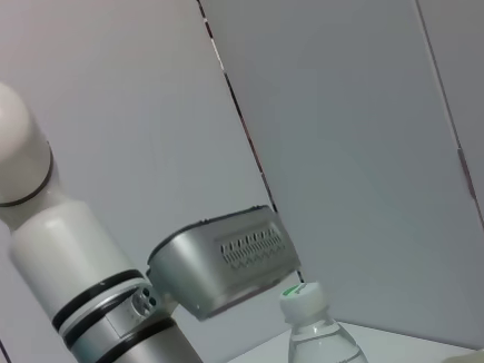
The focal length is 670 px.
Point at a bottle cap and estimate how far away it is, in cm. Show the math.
Pixel: (304, 301)
Endpoints: (283, 310), (323, 292)
Size in the image = √((323 - 283)² + (310 - 292)²) = 44 px
Physical size ≈ 3.1 cm
Depth = focal length × physical size / size in the image = 670 × 3.1 / 44 = 47.2 cm
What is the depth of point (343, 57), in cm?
69.3
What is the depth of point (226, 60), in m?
0.917
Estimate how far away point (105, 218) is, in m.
0.882
